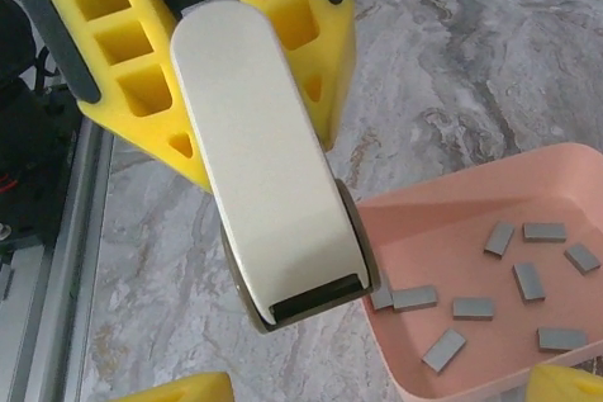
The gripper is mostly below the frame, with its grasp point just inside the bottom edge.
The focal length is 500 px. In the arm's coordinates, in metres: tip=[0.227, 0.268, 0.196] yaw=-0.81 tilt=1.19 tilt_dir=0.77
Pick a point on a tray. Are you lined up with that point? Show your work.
Tray: pixel (430, 228)
Going straight down, the gripper lands: below the picture
Offset right in the picture ≈ 0.033 m
Offset up in the picture ≈ 0.183 m
Picture right, in the arm's axes = (cos(yaw), sin(yaw)) = (cos(-0.81), sin(-0.81)) = (0.689, -0.724)
Picture up, in the arm's axes = (-sin(yaw), cos(yaw)) = (0.724, 0.689)
Move = offset right * picture right + offset up * picture up = 0.033 * (0.689, -0.724) + 0.183 * (0.724, 0.689) = (0.155, 0.102) m
New position = tip + move = (0.227, 0.268) + (0.155, 0.102) = (0.382, 0.370) m
Length of the move = sqrt(0.155^2 + 0.102^2) = 0.186 m
Lined up (within 0.02 m)? 0.186 >= 0.02, so no
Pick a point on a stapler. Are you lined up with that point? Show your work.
Stapler: pixel (300, 258)
Going straight down, the gripper lands: below the picture
Offset right in the picture ≈ -0.014 m
Offset up in the picture ≈ 0.017 m
Picture right, in the arm's axes = (cos(yaw), sin(yaw)) = (cos(-0.81), sin(-0.81)) = (0.689, -0.724)
Picture up, in the arm's axes = (-sin(yaw), cos(yaw)) = (0.724, 0.689)
Move = offset right * picture right + offset up * picture up = -0.014 * (0.689, -0.724) + 0.017 * (0.724, 0.689) = (0.003, 0.022) m
New position = tip + move = (0.227, 0.268) + (0.003, 0.022) = (0.230, 0.290) m
Length of the move = sqrt(0.003^2 + 0.022^2) = 0.022 m
Lined up (within 0.02 m)? 0.022 >= 0.02, so no
